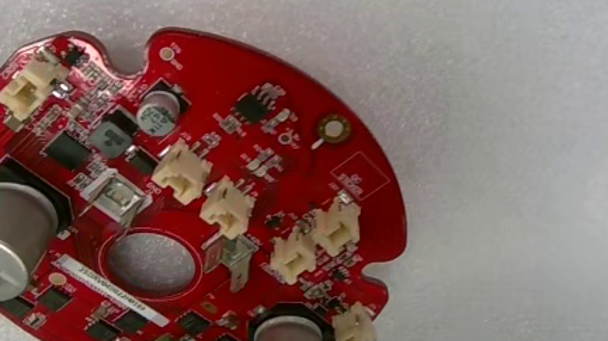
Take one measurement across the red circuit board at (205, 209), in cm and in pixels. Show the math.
Actual span ≈ 6.5 cm
Opposite edges: (70, 209), (403, 209)
Span in pixels = 403 − 70 = 333 px
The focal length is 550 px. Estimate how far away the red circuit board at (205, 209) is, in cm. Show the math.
Distance = focal length × actual span ÷ span in pixels = 550 × 6.5 ÷ 333 = 10.7 cm
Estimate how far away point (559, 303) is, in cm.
14.6
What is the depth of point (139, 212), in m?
0.107
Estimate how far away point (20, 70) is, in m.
0.089
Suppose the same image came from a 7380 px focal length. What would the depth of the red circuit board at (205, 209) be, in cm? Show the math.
Distance = focal length × actual span ÷ span in pixels = 7380 × 6.5 ÷ 333 = 144.1 cm
